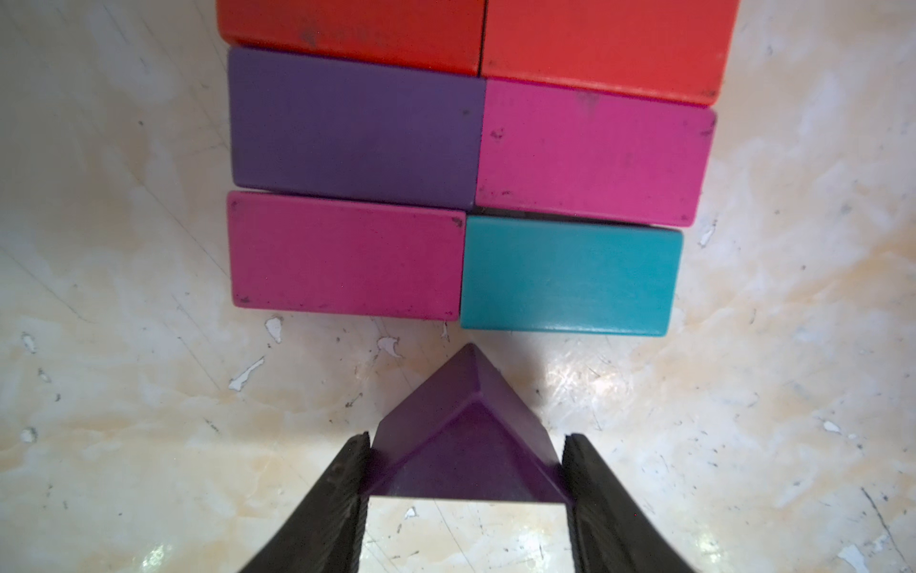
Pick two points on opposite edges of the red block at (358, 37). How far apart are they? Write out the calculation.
Real span ≈ 5.7 cm
Edges: (223, 37), (481, 37)
Span in pixels = 481 − 223 = 258 px
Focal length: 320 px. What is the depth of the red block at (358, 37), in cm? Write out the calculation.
Depth = focal length × real span / span in pixels = 320 × 5.7 / 258 = 7.1 cm
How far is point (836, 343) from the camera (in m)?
0.112
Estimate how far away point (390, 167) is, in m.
0.077
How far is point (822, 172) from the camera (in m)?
0.099
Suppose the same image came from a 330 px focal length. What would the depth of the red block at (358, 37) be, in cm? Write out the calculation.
Depth = focal length × real span / span in pixels = 330 × 5.7 / 258 = 7.3 cm
